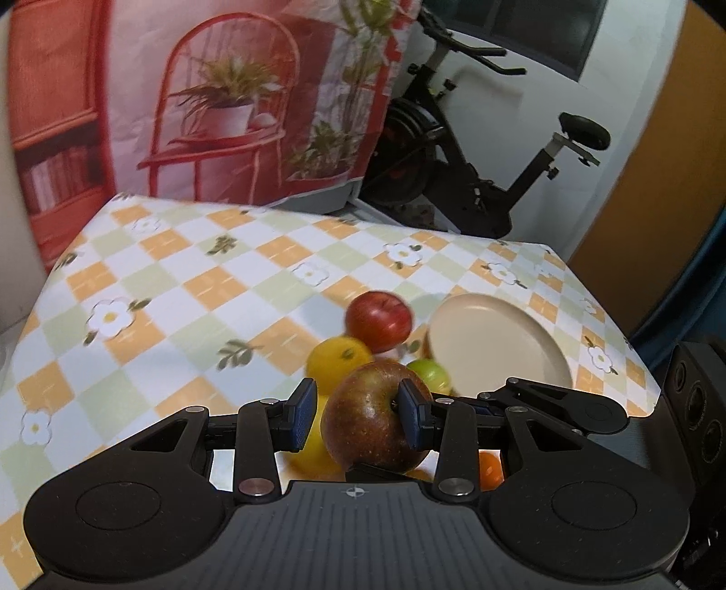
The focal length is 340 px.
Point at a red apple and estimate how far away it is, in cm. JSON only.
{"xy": [379, 318], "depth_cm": 30.1}
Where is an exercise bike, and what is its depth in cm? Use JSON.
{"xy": [404, 170], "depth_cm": 137.3}
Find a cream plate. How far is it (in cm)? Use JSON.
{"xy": [482, 339], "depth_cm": 38.7}
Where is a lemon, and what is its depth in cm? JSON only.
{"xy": [334, 359], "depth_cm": 25.1}
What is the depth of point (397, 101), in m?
1.222
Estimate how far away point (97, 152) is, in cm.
47.7
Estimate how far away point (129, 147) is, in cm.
54.0
